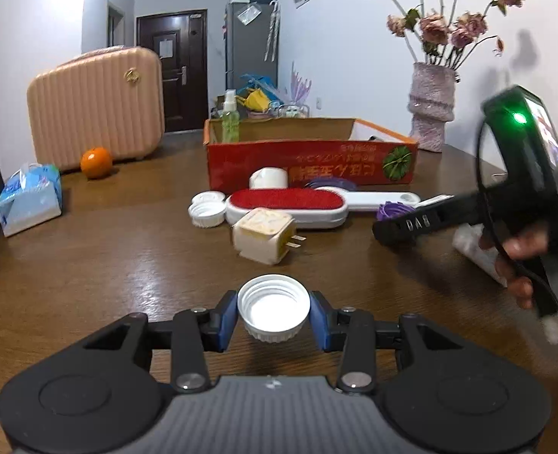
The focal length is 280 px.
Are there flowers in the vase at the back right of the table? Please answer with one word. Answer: Yes
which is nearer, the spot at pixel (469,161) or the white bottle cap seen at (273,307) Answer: the white bottle cap seen at (273,307)
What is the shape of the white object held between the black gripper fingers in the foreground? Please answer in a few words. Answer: Round, like a disc
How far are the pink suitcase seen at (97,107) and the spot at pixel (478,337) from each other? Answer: 66.6 cm
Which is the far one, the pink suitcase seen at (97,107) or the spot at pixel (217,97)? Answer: the spot at pixel (217,97)
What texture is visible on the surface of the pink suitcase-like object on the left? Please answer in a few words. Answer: Vertical ridges
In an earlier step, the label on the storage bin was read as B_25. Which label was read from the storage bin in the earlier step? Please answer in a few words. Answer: B_25
